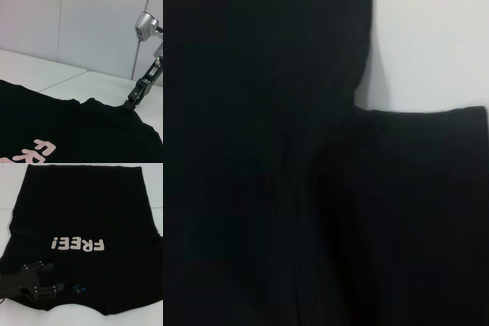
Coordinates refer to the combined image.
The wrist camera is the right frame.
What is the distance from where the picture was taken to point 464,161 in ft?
0.722

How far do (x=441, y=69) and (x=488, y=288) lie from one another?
0.124 meters

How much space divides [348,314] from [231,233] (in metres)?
0.094

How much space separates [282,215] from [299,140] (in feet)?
0.163

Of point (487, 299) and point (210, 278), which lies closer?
point (487, 299)

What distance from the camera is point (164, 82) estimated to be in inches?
13.56

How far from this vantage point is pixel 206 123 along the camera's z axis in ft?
1.014

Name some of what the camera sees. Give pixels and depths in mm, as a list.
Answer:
- sleeve [422, 217]: 221 mm

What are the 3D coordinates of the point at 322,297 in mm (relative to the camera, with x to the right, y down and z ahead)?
(-2, 75, 230)

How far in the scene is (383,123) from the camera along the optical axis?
246 mm

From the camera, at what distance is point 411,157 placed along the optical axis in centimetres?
23.1

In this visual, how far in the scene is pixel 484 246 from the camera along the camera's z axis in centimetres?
20.5

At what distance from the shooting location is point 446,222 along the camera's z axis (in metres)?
0.215

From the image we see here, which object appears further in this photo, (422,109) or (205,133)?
(205,133)

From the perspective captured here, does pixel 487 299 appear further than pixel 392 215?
No

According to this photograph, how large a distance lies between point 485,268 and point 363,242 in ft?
0.208

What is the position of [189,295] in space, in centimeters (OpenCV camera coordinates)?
(-8.8, 8.6, 26.7)

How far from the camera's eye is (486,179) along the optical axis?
0.214m
